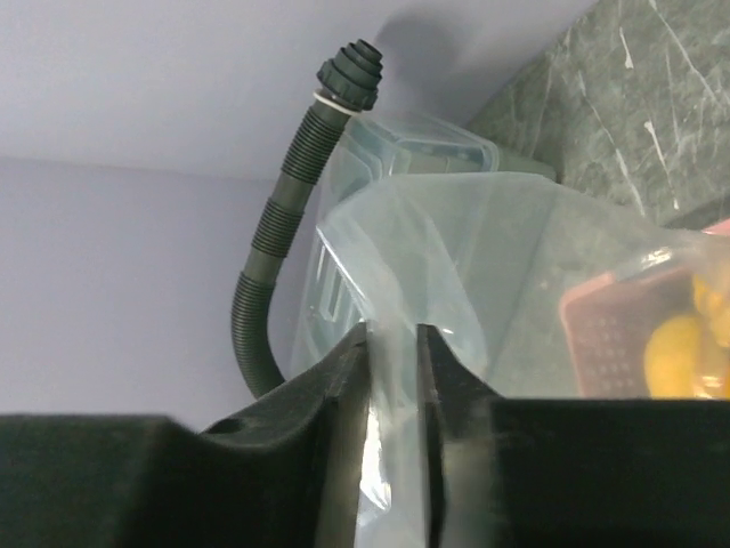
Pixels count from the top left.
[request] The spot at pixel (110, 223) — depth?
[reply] 74.1 centimeters
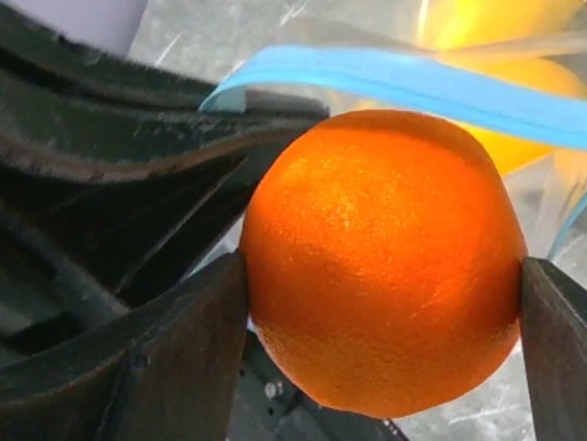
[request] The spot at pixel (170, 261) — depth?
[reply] 19.0 centimeters
